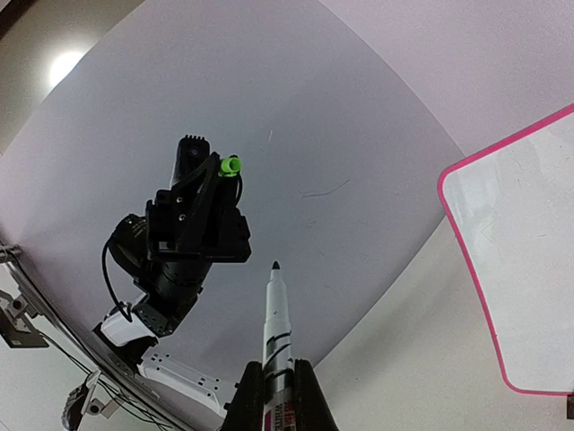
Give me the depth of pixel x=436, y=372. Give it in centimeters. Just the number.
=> 40
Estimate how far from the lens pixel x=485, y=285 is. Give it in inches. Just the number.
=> 10
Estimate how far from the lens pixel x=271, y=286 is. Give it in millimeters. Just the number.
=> 125
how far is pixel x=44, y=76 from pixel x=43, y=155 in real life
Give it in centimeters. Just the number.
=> 82
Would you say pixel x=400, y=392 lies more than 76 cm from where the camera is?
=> No.
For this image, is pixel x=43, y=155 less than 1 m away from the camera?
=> Yes.
